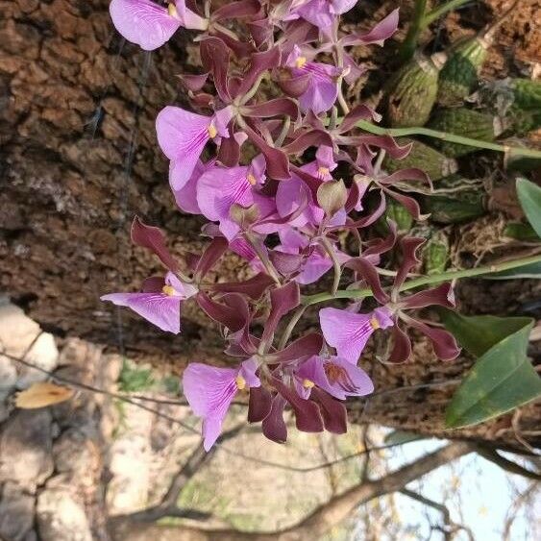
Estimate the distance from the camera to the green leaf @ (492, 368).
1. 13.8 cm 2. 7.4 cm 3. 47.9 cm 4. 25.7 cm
3
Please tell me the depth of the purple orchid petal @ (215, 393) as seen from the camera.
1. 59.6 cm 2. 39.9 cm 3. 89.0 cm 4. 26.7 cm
2
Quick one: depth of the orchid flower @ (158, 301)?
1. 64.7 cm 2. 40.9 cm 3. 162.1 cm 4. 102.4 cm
2
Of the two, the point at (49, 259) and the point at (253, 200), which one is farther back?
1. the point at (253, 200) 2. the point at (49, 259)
2
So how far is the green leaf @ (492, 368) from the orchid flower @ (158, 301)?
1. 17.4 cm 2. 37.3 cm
1
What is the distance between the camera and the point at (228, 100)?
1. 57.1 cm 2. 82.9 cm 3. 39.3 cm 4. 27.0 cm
3
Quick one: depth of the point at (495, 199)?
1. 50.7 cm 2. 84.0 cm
1
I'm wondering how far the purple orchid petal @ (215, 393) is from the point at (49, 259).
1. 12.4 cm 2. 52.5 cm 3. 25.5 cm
3
